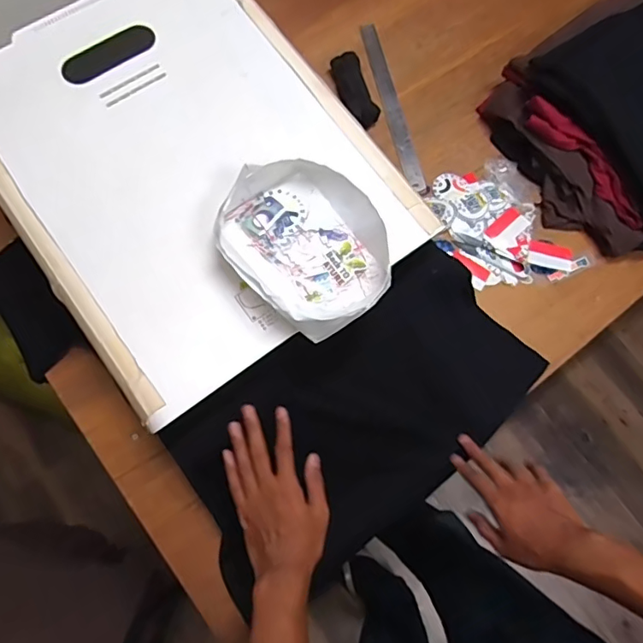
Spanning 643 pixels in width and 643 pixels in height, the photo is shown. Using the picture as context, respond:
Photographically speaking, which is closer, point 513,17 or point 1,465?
point 513,17

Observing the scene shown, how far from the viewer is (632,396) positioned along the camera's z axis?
152.3 centimetres

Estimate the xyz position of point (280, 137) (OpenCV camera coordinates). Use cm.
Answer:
(-5.1, -22.5, 63.0)

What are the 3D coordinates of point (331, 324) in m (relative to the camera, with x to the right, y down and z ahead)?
(0.010, 0.003, 0.521)

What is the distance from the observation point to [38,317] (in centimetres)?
73.6

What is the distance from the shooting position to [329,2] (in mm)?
938

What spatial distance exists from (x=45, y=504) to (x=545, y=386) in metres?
1.42

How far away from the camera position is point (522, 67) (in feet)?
2.59

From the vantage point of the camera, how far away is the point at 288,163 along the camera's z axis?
1.873ft

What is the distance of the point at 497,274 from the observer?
0.76m

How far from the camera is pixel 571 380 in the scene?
1.51 metres

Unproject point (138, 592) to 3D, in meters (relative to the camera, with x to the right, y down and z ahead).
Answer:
(-0.317, 0.470, 0.895)

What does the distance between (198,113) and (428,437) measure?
52.2 centimetres

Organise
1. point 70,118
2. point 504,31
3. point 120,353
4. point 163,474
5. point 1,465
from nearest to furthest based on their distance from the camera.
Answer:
point 120,353 → point 70,118 → point 163,474 → point 504,31 → point 1,465

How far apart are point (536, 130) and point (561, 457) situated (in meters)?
1.03

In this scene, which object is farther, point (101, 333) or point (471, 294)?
point (471, 294)

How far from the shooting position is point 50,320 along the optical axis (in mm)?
737

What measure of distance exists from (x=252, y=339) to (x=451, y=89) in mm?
581

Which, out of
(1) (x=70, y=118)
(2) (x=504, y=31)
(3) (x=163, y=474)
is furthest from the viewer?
(2) (x=504, y=31)

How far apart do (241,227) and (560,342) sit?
485 mm

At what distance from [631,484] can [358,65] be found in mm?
1345

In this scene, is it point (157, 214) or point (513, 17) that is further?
point (513, 17)

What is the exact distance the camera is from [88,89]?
2.059 ft
